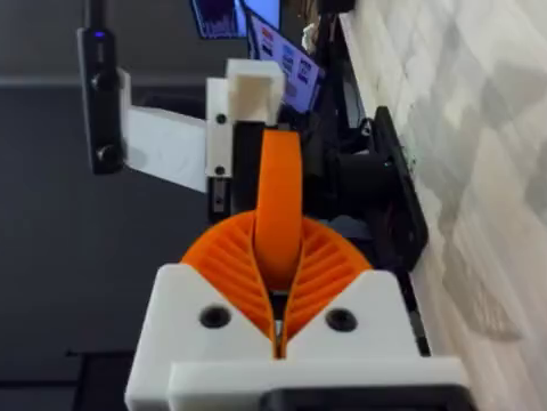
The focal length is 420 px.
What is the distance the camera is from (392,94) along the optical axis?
1.603 feet

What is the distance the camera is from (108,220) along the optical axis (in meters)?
2.593

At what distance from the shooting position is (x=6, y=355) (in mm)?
2139

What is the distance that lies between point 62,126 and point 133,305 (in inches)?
61.74

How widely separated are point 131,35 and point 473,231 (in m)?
3.146

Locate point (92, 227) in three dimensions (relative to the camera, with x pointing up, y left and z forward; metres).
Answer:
(-0.138, 1.123, 2.566)

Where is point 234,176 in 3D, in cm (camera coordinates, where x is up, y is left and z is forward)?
(2.2, 3.0, 31.3)

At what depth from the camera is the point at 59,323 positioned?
2.233 m

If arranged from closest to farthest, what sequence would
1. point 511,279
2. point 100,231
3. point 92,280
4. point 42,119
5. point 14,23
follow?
1. point 511,279
2. point 92,280
3. point 100,231
4. point 14,23
5. point 42,119

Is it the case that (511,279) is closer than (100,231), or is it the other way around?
(511,279)

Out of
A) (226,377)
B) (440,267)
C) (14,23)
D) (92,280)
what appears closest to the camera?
(226,377)

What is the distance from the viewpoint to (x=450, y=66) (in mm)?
341

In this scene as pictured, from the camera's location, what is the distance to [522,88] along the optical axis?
251 millimetres

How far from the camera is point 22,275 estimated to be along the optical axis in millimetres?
2389

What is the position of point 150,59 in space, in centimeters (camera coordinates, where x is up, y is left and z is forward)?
(111.0, 93.6, 313.9)

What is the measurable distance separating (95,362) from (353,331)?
1945mm

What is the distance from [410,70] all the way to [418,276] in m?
0.210

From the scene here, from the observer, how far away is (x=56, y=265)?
7.946ft

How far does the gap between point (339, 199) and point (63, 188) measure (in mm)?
2712

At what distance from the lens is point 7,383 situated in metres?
2.067

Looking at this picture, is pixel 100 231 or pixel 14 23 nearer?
pixel 100 231

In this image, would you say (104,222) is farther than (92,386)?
Yes

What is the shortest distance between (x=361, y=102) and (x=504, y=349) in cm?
43.4
